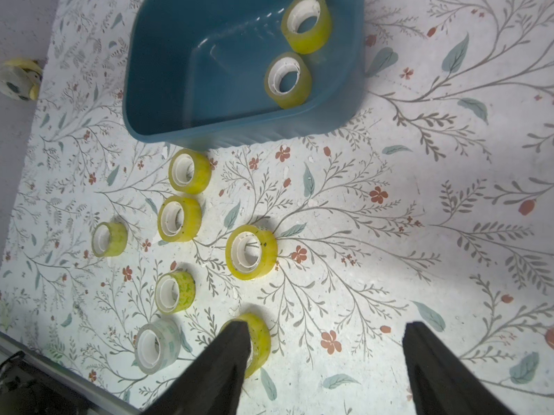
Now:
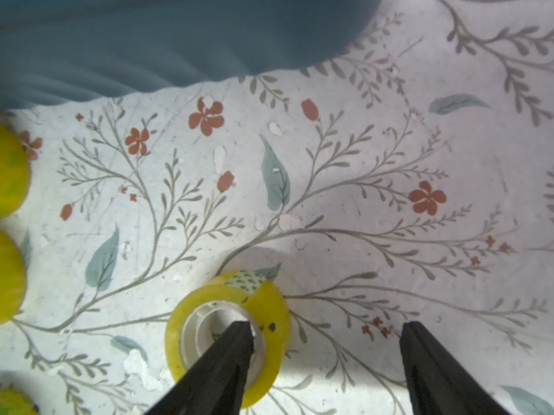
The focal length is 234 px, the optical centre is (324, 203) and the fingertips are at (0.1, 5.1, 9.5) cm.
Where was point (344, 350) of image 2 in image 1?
[331, 270]
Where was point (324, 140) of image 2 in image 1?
[332, 165]
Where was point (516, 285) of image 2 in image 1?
[423, 244]
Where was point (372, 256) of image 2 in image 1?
[349, 222]
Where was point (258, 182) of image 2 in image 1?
[300, 183]
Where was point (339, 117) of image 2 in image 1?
[340, 155]
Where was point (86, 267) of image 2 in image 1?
[225, 218]
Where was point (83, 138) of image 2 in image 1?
[233, 161]
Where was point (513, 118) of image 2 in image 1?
[424, 157]
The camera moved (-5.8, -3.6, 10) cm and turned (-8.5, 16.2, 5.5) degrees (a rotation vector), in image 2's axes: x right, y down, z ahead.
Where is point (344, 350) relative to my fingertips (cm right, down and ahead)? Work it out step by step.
Match in image 1: (331, 270)
Lens distortion: small
Without the rotation = (331, 270) rotated by (8.5, -16.2, -5.5) degrees = (269, 237)
Parallax in y = 237 − 350 = -113 px
Pixels from centre = 237 − 203 = 34 px
Depth = (focal length × move down − pixels from centre × move ahead) ÷ parallax = (234 × (-3.6) − 34 × 10) ÷ (-113) = (-842.4 − 340) ÷ (-113) = -1182.4 ÷ (-113) = 10.5 cm
Right of the camera ≈ 0.9 cm
Down from the camera ≈ 6.2 cm
Offset = (right, down, depth) − fingertips = (0.9, 6.2, 10.5) − (0.1, 5.1, 9.5) = (0.8, 1.1, 1.0) cm
Between the fingers? maybe
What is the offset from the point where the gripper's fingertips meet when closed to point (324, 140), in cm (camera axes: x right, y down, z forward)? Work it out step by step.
Match in image 1: (332, 165)
Lens distortion: small
Without the rotation = (332, 165) rotated by (8.5, -16.2, -5.5) degrees = (258, 129)
Parallax in x = 258 − 324 = -66 px
Pixels from centre = 258 − 324 = -66 px
Depth = (focal length × move right − pixels from centre × move ahead) ÷ parallax = (234 × (-5.8) − (-66) × 10) ÷ (-66) = (-1357.2 − (-660)) ÷ (-66) = -697.2 ÷ (-66) = 10.6 cm
Right of the camera ≈ 0.0 cm
Down from the camera ≈ -2.7 cm
Offset = (right, down, depth) − fingertips = (0.0, -2.7, 10.6) − (0.1, 5.1, 9.5) = (-0.1, -7.8, 1.1) cm
Between the fingers? no
